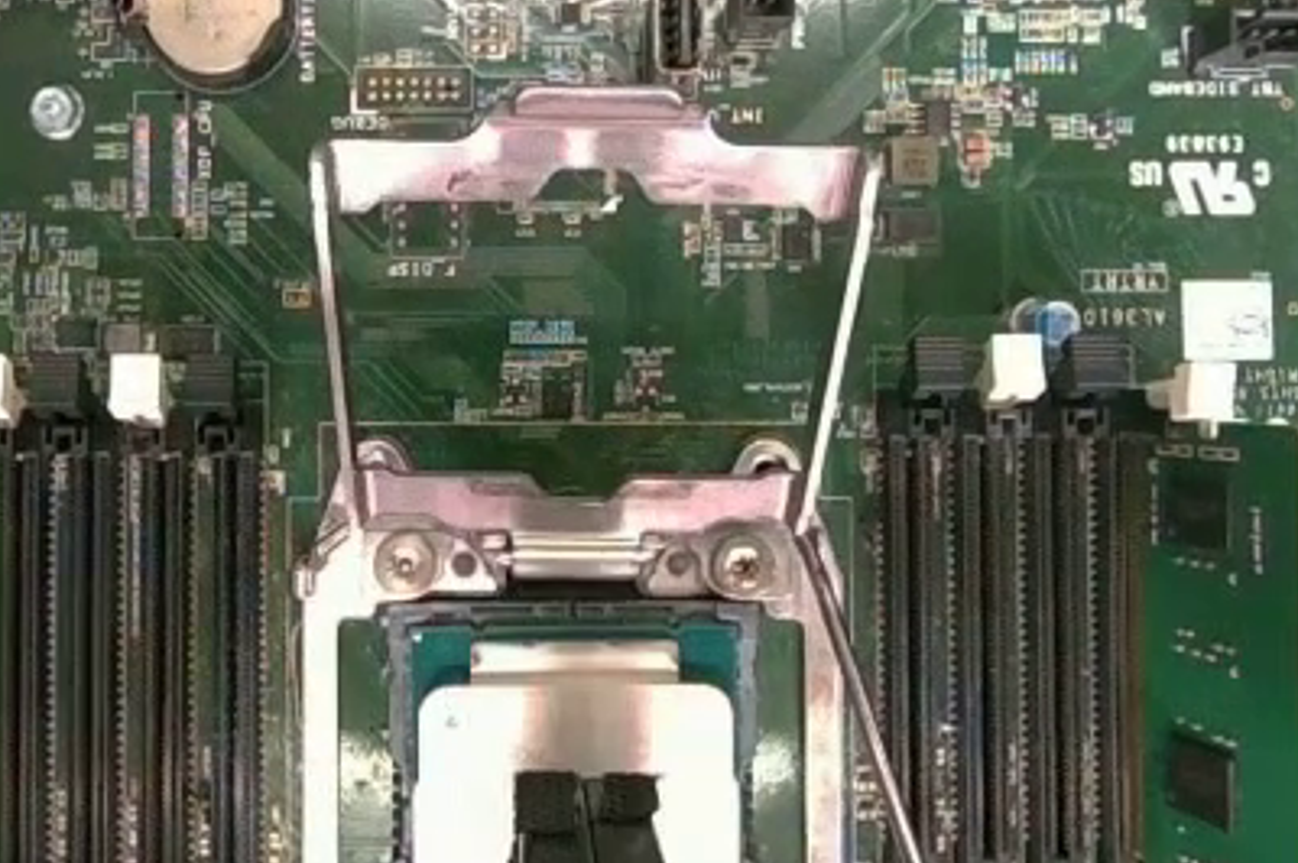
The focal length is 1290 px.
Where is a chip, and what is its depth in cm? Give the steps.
Pixel: (1195, 767)
Opposite edges: (1200, 738), (1200, 819)
Size in the image = 819 − 738 = 81 px
Actual size ≈ 1.0 cm
Distance = focal length × actual size ÷ size in the image = 1290 × 1.0 ÷ 81 = 15.9 cm
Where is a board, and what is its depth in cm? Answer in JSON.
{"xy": [1147, 79], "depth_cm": 18.5}
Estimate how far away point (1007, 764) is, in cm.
17.8
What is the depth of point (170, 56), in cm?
18.1
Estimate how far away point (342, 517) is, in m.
0.18
